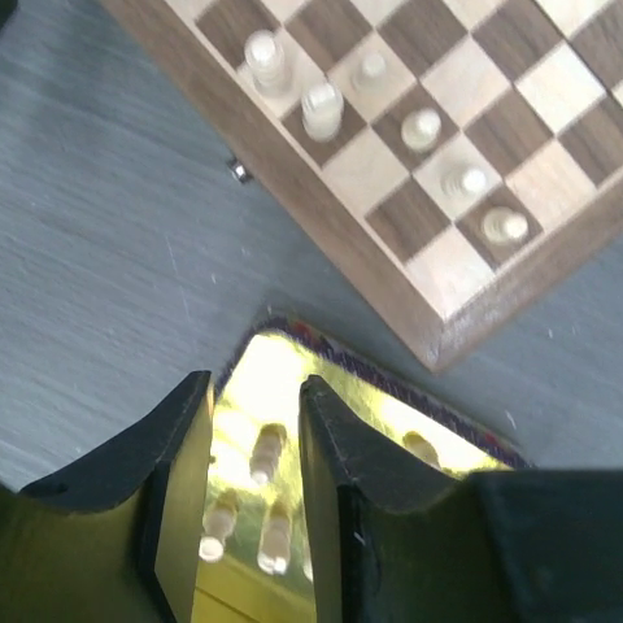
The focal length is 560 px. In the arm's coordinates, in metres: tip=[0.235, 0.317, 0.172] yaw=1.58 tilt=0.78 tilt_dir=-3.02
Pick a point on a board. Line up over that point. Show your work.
Board: pixel (592, 96)
Spot straight below the gripper: (279, 334)
Gap right in the picture ≈ 0.140 m
Gap up in the picture ≈ 0.108 m
Picture right, in the arm's axes = (cos(yaw), sin(yaw)) = (cos(1.58), sin(1.58)) = (-0.009, 1.000)
Picture up, in the arm's axes = (-sin(yaw), cos(yaw)) = (-1.000, -0.009)
Move = gap right * picture right + gap up * picture up = 0.140 * (-0.009, 1.000) + 0.108 * (-1.000, -0.009) = (-0.109, 0.139) m
Target = tip + move = (0.235, 0.317) + (-0.109, 0.139) = (0.126, 0.456) m
Distance to move = sqrt((-0.109)^2 + 0.139^2) = 0.177 m
Already lined up (within 0.02 m)? 0.177 >= 0.02, so no
